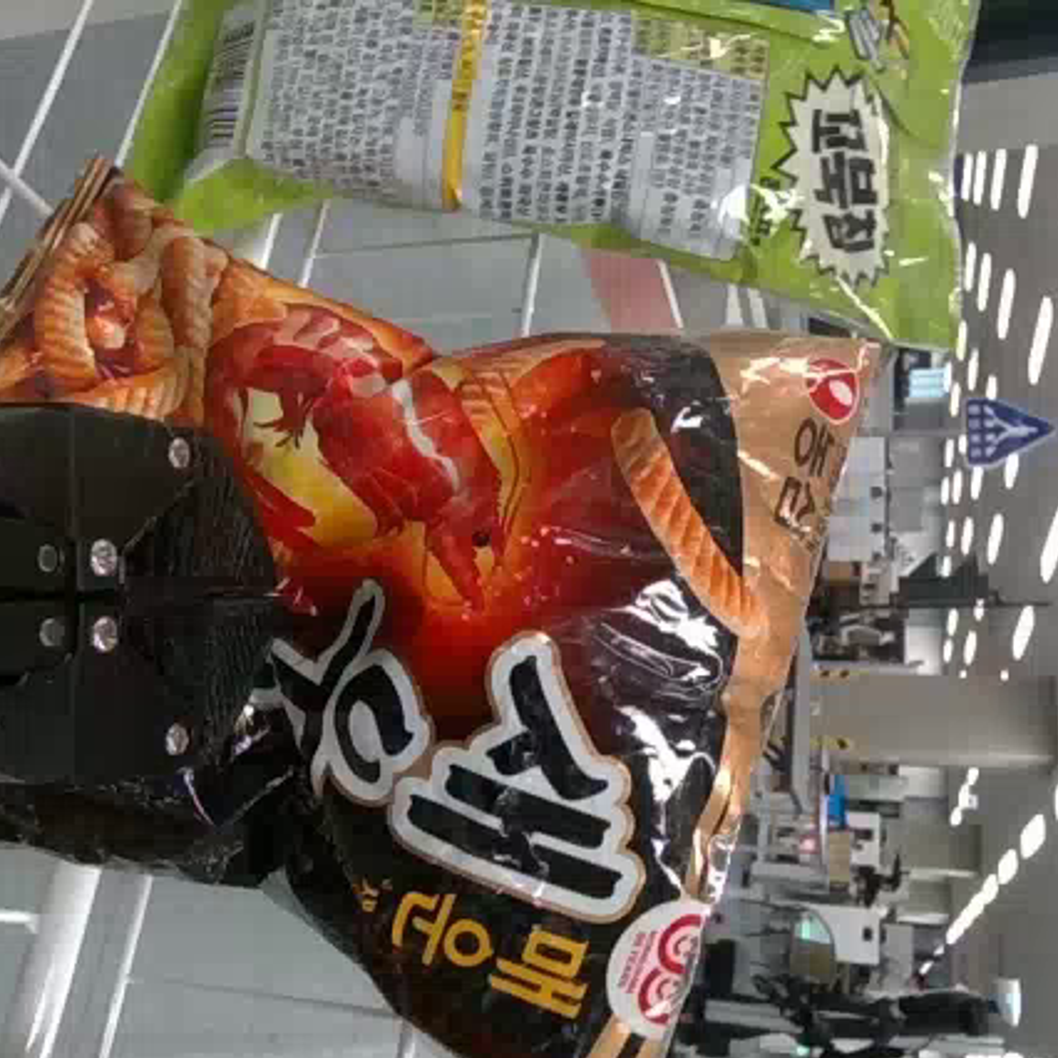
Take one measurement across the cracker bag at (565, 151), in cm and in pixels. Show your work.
Real span ~ 22.7 cm
Edge pixels: (137, 127), (948, 173)
Span in the image = sqrt((948 - 137)**2 + (173 - 127)**2) = 812 px
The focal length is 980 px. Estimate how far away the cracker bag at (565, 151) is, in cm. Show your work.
Distance = focal length * real span / span in the image = 980 * 22.7 / 812 = 27.4 cm
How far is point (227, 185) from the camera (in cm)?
26.7
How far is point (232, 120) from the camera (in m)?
0.26
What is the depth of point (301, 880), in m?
0.18
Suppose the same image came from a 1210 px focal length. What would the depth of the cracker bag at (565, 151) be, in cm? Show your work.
Distance = focal length * real span / span in the image = 1210 * 22.7 / 812 = 33.8 cm
